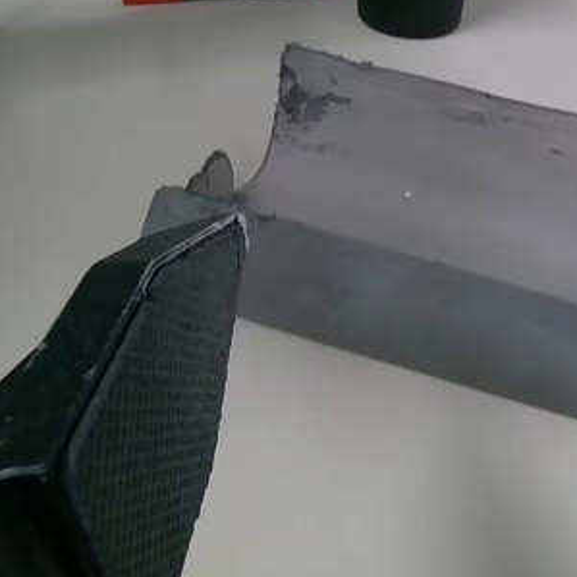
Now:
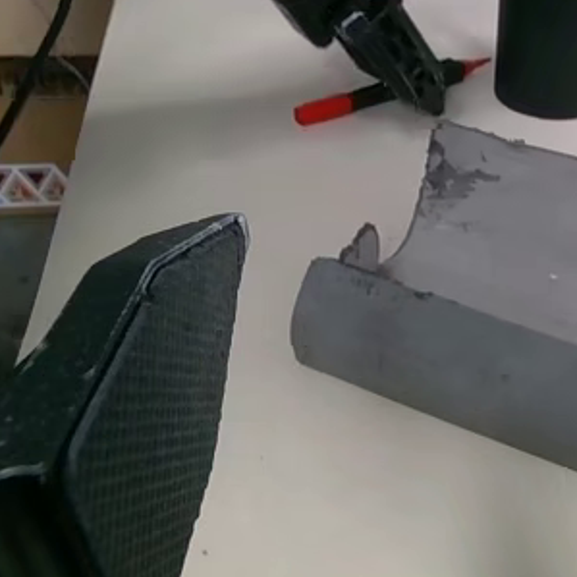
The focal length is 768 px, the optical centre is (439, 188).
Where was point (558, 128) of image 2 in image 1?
[419, 47]
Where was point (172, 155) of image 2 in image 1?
[17, 88]
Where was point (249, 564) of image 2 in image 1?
hidden
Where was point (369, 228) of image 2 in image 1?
[219, 156]
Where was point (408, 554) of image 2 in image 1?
[256, 459]
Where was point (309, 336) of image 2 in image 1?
hidden
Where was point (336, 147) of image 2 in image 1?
[193, 74]
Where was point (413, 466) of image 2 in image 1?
[264, 379]
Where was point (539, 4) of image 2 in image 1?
out of view
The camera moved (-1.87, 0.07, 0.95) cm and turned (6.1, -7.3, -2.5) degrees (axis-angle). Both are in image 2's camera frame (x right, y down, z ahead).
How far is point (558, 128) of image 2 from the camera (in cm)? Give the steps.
Match in image 1: (419, 47)
Lens distortion: small
Without the rotation = (419, 47) rotated by (-6.1, 7.3, 2.5) degrees = (521, 131)
Parallax in x = 521 - 558 = -37 px
Pixels from centre = 521 - 439 = 82 px
Depth = (focal length * move right - pixels from centre * move ahead) / parallax = (768 * (-1.87) - 82 * 0.95) / (-37) = (-1436.16 - 77.9) / (-37) = -1514.06 / (-37) = 40.9 cm
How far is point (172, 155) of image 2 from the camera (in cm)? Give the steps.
Match in image 1: (17, 88)
Lens distortion: too large to triangulate
Estimated depth: about 34.7 cm
